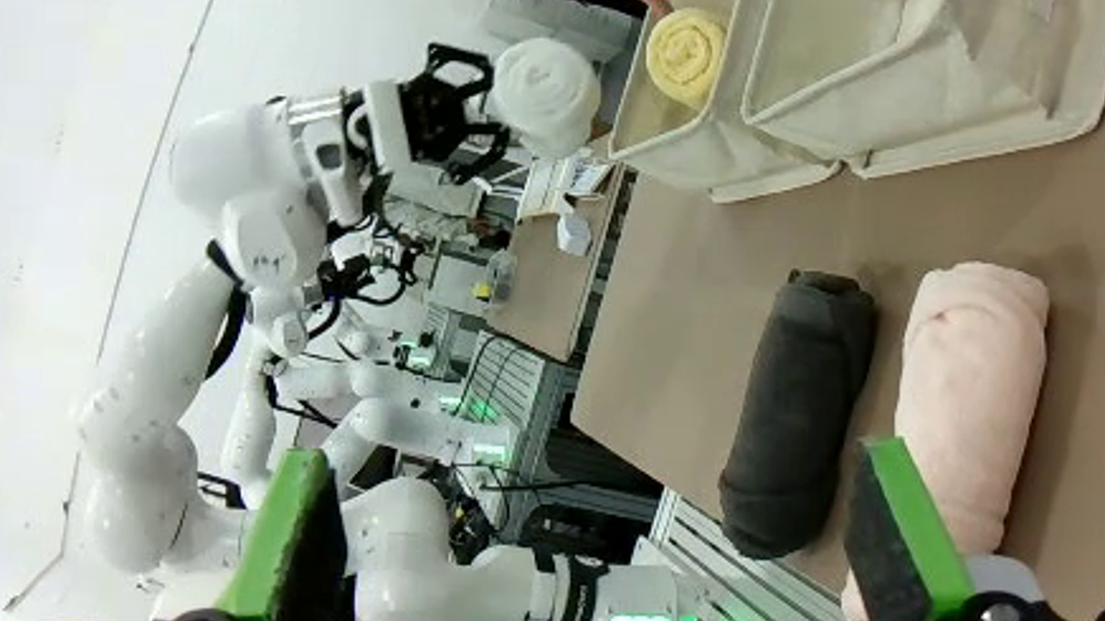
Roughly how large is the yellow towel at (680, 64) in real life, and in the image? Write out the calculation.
Actual size ≈ 7.8 cm
Edges: (670, 96), (698, 12)
Size in the image = sqrt((698 - 670)^2 + (96 - 12)^2) = 89 px
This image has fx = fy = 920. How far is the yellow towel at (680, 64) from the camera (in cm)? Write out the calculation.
Depth = focal length * actual size / size in the image = 920 * 7.8 / 89 = 80.6 cm
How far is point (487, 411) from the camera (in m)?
2.50
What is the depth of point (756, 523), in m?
0.62
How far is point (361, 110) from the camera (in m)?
0.77
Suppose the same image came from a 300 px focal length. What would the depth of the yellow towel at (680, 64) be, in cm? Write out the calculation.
Depth = focal length * actual size / size in the image = 300 * 7.8 / 89 = 26.3 cm
